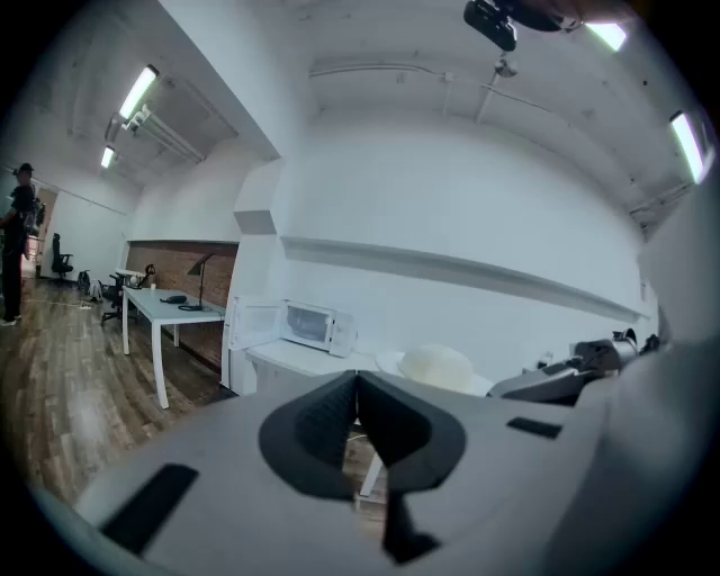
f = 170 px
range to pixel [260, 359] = 70.8 cm
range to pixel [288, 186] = 118.9 cm
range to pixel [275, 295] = 128.1 cm
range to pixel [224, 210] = 141.1 cm
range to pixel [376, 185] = 114.9 cm
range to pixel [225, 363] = 115.6 cm
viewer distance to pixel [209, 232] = 141.9 cm
